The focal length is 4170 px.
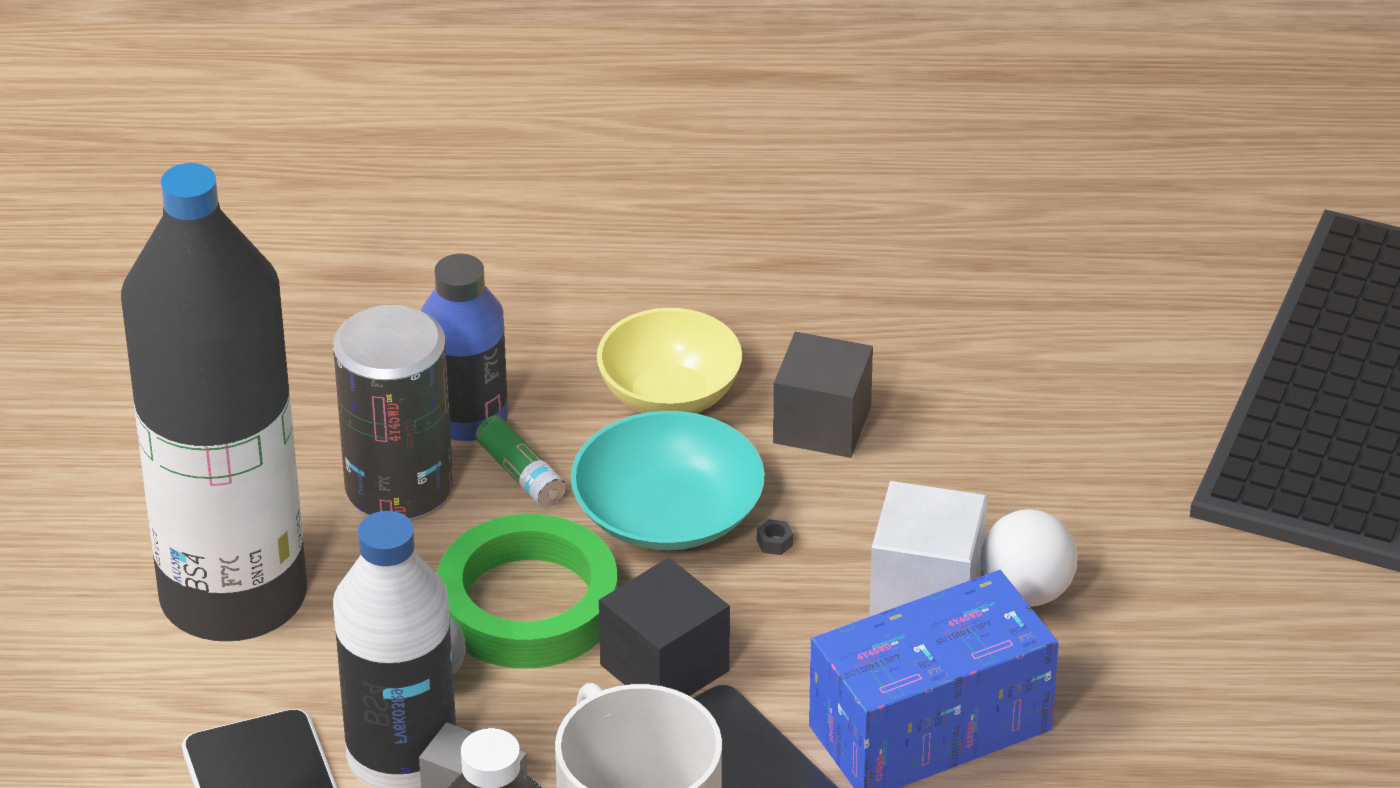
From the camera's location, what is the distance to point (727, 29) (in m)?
2.885

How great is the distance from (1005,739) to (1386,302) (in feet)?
1.486

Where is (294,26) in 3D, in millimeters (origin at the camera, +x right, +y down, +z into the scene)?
(-281, -254, 2889)

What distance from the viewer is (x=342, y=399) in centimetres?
246.9

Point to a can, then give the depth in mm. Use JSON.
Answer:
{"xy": [393, 411], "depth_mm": 2454}

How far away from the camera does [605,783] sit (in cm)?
230.7

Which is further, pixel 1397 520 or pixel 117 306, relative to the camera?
pixel 117 306

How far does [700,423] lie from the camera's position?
2.543 metres

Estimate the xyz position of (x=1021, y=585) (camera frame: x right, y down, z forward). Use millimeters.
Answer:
(187, 111, 2429)

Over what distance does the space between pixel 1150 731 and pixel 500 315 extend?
1.547 feet

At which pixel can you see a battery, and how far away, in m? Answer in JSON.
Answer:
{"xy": [520, 461], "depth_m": 2.529}

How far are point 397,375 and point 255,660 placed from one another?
0.608ft

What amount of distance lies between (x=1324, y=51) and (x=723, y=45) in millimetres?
412

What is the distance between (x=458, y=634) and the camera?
239.9cm

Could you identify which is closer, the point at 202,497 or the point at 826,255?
the point at 202,497

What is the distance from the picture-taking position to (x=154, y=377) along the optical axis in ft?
7.596

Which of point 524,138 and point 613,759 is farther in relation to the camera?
point 524,138

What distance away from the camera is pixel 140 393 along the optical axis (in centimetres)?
233.8

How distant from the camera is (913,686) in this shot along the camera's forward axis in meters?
2.312
